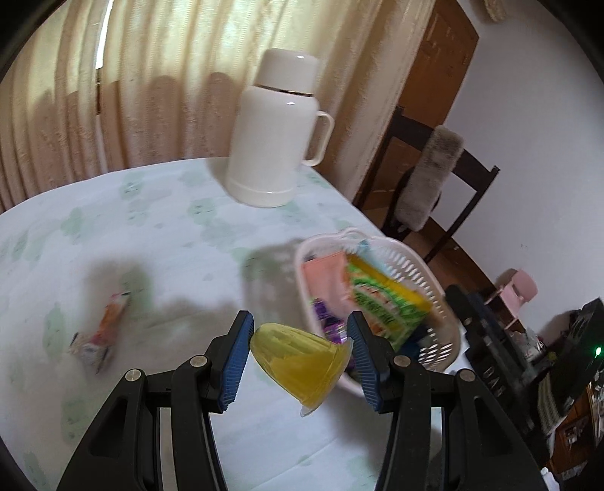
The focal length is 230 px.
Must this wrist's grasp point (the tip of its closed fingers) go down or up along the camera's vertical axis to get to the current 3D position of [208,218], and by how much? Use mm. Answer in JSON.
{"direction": "up", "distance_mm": 89}

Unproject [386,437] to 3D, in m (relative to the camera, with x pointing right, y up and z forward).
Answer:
(0.085, -0.180, 0.168)

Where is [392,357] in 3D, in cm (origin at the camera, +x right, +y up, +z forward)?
(3.5, -3.9, 7.8)

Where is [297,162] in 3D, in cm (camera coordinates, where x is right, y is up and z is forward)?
(-0.5, 14.6, 34.2)

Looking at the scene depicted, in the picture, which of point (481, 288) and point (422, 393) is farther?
point (481, 288)

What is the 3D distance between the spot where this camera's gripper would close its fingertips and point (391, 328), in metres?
0.100

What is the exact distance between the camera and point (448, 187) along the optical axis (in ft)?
5.745

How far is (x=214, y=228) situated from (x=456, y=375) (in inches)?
12.21

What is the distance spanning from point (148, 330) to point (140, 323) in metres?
0.011

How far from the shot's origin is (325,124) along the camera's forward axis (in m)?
0.339

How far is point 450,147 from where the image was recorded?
0.553m

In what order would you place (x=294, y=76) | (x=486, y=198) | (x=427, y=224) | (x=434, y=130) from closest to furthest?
(x=294, y=76) → (x=434, y=130) → (x=486, y=198) → (x=427, y=224)

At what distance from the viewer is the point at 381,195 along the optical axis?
194.5cm

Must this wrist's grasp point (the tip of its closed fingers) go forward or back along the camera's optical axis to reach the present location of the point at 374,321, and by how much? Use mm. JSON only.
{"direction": "forward", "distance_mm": 64}

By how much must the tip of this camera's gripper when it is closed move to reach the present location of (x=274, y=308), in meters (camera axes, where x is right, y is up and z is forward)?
(-0.028, -0.022, 0.115)

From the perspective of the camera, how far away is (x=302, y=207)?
15.49 inches

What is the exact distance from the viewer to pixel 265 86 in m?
0.247

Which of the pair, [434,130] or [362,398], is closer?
[362,398]

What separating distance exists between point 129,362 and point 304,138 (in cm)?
35.7

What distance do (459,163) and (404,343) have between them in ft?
2.205

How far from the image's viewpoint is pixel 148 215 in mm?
282

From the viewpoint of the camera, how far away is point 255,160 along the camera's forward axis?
313mm

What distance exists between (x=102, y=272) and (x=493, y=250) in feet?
7.820

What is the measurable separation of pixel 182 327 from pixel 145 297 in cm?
5.8

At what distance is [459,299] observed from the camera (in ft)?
0.501

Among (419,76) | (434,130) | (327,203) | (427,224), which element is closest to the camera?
(327,203)

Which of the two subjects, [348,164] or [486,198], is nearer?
[348,164]
